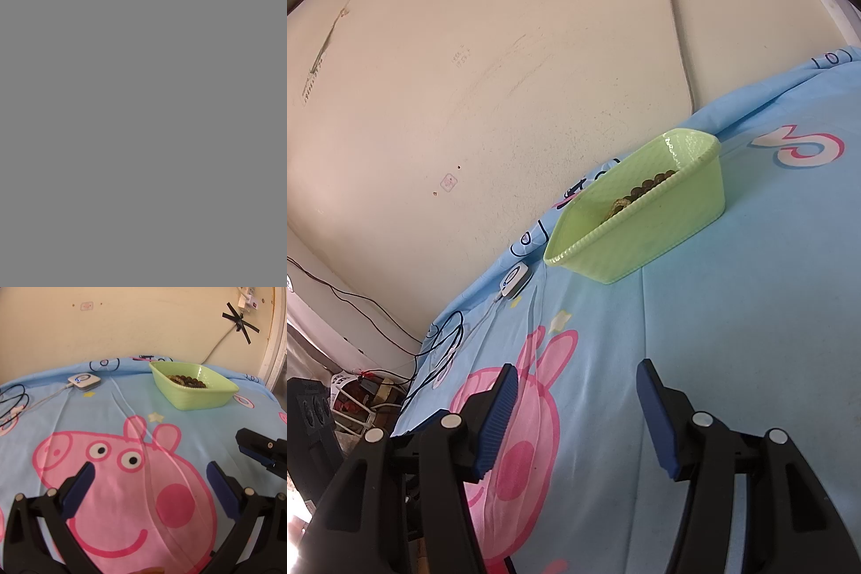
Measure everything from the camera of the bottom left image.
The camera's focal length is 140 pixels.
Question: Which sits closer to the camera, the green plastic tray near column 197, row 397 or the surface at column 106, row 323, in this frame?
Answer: the green plastic tray near column 197, row 397

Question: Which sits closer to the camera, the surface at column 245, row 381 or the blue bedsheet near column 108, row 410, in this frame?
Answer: the blue bedsheet near column 108, row 410

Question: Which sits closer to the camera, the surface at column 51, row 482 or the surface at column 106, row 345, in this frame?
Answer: the surface at column 51, row 482

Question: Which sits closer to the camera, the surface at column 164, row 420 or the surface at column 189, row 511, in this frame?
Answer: the surface at column 189, row 511

